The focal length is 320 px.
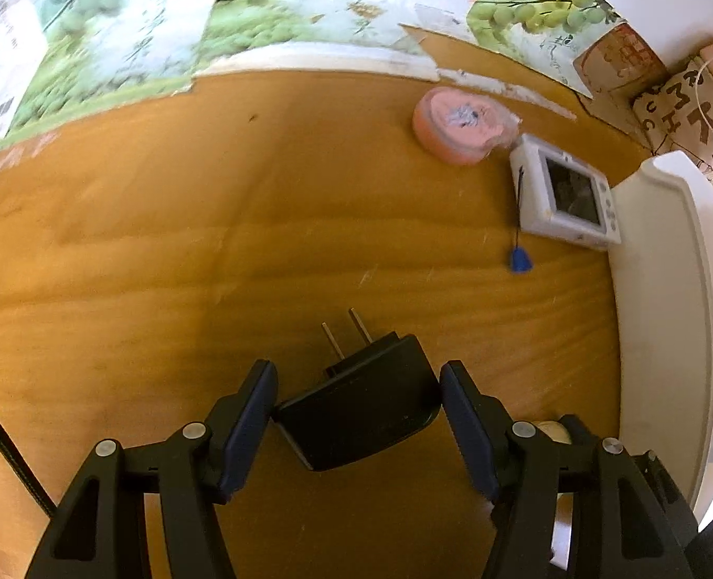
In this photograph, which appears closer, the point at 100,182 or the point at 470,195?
the point at 100,182

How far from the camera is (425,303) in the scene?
0.143 meters

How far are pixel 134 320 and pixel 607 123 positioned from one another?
43.2 cm

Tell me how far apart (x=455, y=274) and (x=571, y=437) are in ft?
0.376

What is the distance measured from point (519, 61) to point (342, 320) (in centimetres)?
27.4

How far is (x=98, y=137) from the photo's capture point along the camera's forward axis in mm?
117

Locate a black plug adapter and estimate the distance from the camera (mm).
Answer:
(360, 405), 101 mm

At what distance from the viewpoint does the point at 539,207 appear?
0.472ft

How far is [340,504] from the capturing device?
0.387 feet

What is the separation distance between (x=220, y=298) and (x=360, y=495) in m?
0.104

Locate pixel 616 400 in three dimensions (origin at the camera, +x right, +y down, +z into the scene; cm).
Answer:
(19.0, 8.2, 16.8)

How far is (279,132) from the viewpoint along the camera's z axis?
14.1 cm

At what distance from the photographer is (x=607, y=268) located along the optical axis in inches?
7.27

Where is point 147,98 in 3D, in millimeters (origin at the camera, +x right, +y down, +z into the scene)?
(-115, -105, 126)

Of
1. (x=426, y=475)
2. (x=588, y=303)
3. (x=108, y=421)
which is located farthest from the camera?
(x=588, y=303)

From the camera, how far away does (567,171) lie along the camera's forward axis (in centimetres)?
15.6

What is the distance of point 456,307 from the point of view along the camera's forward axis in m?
0.147

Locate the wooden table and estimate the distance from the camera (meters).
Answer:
(145, 259), 0.117 meters

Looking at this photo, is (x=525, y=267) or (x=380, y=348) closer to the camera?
(x=380, y=348)
